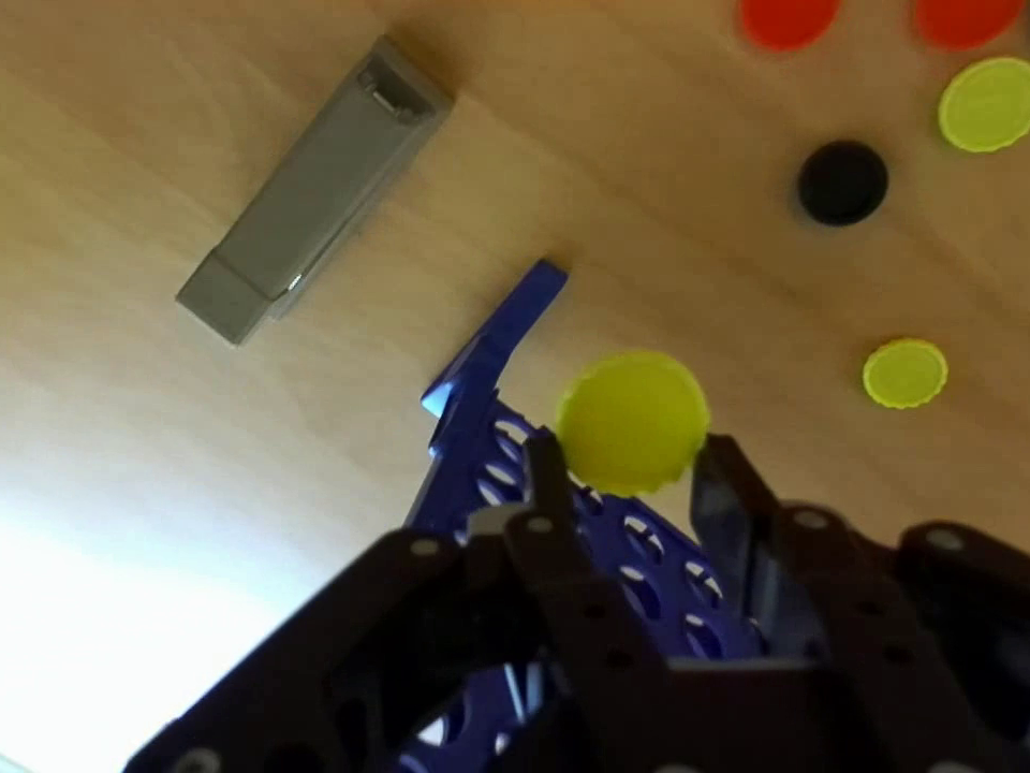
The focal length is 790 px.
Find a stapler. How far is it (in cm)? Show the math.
Pixel: (315, 195)
Edge pixels: (213, 331), (420, 67)
Apparent span = √((420 - 213)² + (331 - 67)²) = 335 px
True span ≈ 13.8 cm
Distance = focal length × true span / apparent span = 790 × 13.8 / 335 = 32.5 cm
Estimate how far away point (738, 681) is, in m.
0.094
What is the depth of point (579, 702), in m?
0.081
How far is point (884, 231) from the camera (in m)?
0.310
